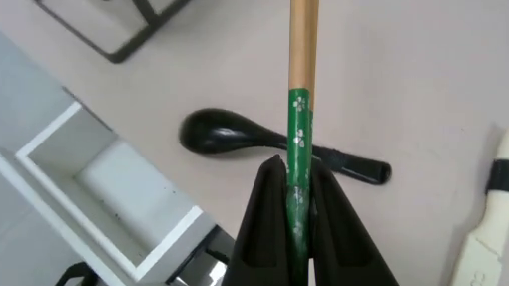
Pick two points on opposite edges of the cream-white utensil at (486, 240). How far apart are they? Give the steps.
True size ≈ 2.6 cm
Opposite edges: (467, 235), (504, 246)
Size in the image = sqrt((504 - 467)^2 + (246 - 235)^2) = 39 px
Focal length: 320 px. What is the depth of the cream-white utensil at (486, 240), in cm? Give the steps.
Distance from the camera = focal length * true size / size in the image = 320 * 2.6 / 39 = 21.3 cm
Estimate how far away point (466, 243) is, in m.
0.223
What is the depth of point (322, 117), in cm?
26.0
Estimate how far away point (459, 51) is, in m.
0.279
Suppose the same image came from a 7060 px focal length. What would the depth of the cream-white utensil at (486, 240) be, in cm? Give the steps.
Distance from the camera = focal length * true size / size in the image = 7060 * 2.6 / 39 = 470.7 cm
